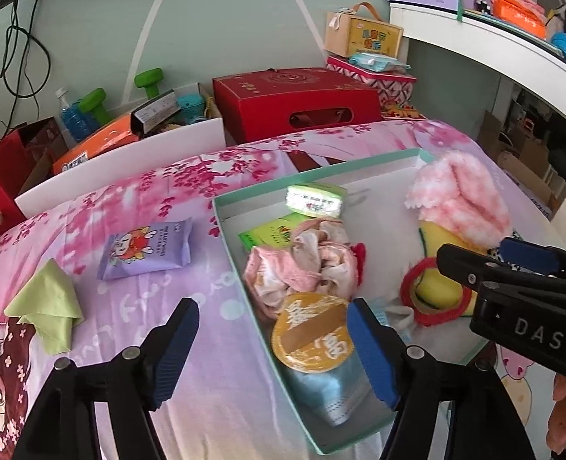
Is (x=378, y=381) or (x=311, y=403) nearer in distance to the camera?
(x=378, y=381)

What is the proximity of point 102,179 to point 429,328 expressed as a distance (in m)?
0.461

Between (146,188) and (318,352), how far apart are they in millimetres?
291

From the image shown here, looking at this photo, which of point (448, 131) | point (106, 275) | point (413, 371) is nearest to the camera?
point (413, 371)

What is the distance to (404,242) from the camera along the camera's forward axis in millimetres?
234

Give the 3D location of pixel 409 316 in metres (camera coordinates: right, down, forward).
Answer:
(0.092, 0.062, 0.161)

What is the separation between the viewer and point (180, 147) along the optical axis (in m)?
0.357

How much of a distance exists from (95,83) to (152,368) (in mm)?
692

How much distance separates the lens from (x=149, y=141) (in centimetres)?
32.9

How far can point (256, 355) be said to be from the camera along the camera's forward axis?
16.4cm

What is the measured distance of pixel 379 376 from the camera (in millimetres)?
69

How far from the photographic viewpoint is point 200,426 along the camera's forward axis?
0.125 m

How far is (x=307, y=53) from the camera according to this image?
0.610 m

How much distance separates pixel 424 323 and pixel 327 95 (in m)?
0.456

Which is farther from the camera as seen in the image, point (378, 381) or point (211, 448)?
point (211, 448)

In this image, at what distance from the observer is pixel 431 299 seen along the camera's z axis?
0.578ft

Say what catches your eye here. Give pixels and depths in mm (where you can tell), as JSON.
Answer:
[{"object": "purple wipes pack", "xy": [148, 250], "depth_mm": 209}, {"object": "round gold packet", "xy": [314, 335], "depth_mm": 134}, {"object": "shallow teal-rimmed box", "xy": [314, 176], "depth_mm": 273}, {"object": "folded green cloth", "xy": [48, 308]}, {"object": "blue face mask", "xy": [326, 391], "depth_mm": 125}, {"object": "red gift box", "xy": [297, 105], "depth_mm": 446}]

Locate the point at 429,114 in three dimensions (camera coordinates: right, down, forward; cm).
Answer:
(68.6, -54.2, 95.8)
